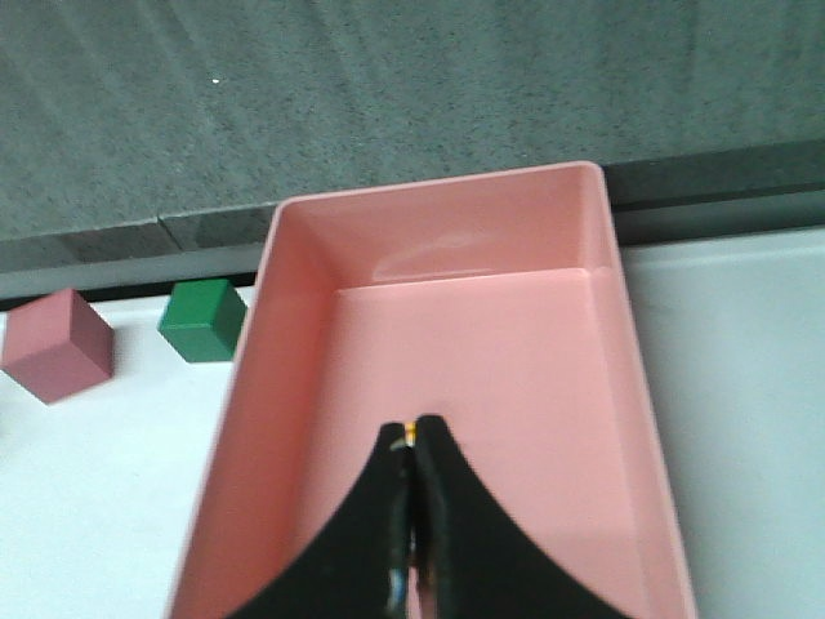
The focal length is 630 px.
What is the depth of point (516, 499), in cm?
39.8
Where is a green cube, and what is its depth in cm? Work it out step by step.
Pixel: (201, 321)
Edge pixels: (189, 361), (213, 279)
Apparent size = sqrt((213 - 189)^2 + (361 - 279)^2) = 85 px
Physical size ≈ 7.3 cm
Distance from the camera = focal length * physical size / apparent size = 630 * 7.3 / 85 = 54.1 cm
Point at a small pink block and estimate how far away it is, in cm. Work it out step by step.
Pixel: (58, 341)
Edge pixels: (37, 301), (73, 392)
Apparent size = sqrt((73 - 37)^2 + (392 - 301)^2) = 98 px
Physical size ≈ 8.4 cm
Distance from the camera = focal length * physical size / apparent size = 630 * 8.4 / 98 = 54.0 cm
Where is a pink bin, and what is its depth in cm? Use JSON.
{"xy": [462, 299], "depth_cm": 51.2}
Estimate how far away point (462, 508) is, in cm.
8.3
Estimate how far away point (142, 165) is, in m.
0.587
